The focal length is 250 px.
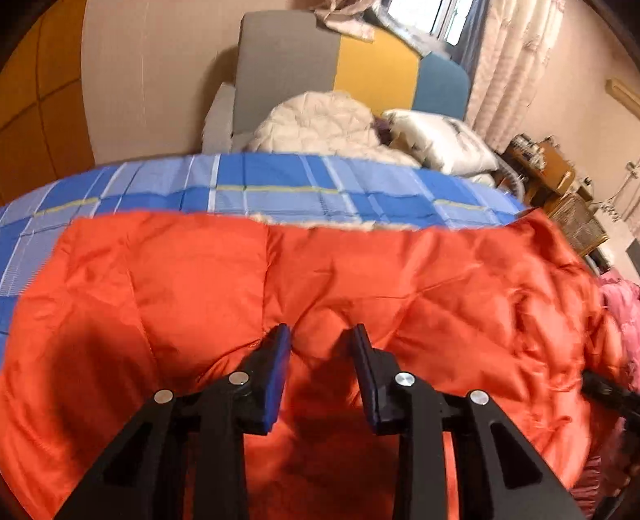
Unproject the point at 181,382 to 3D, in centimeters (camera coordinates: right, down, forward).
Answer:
(-6.6, 5.7, 9.6)

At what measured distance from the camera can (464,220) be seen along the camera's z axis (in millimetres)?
391

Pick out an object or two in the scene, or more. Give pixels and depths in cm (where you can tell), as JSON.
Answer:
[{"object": "pink garment", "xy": [622, 315]}, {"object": "white pillow", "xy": [439, 139], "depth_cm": 71.2}, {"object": "blue checked sheet", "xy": [278, 189], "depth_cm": 31.9}, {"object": "orange quilted jacket", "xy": [320, 291], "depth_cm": 13.6}]

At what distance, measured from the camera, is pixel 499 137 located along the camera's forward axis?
1.218 meters

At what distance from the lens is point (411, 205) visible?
1.212 feet

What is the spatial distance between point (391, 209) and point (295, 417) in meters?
0.308

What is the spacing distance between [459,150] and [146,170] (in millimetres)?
904

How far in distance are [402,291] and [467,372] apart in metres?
0.061

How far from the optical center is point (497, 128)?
1182 millimetres

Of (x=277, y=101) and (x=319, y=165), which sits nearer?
(x=319, y=165)

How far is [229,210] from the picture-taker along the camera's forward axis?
275 millimetres

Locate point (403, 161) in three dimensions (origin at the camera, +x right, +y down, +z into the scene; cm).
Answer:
(25.0, -29.8, 69.2)

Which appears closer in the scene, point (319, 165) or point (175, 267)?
point (175, 267)

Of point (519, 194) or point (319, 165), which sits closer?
point (319, 165)

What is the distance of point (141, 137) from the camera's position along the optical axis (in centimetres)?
103.0

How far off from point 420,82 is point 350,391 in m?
1.246

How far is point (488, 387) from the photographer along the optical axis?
0.099 meters

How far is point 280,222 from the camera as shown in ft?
0.913
